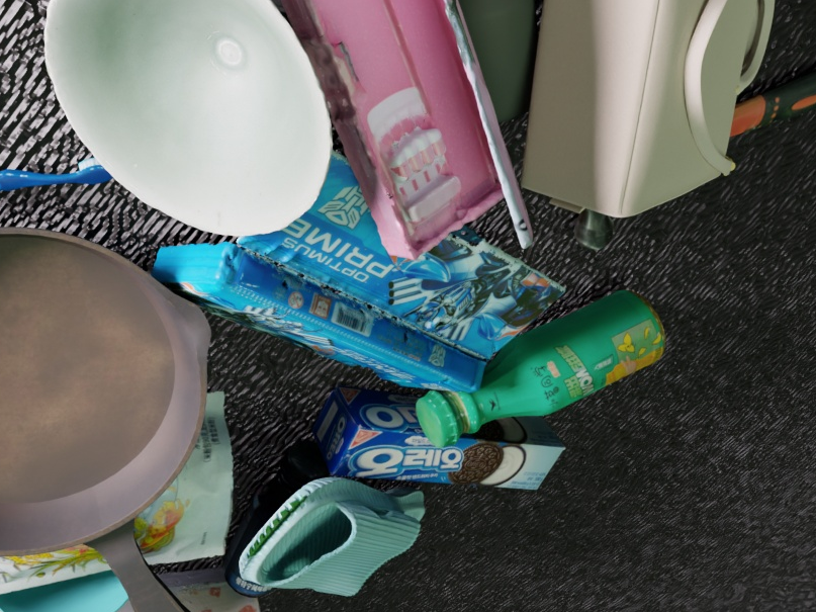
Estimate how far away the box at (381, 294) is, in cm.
62.5
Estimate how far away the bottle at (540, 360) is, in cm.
75.5
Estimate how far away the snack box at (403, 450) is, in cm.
80.3
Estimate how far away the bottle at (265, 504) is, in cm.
79.8
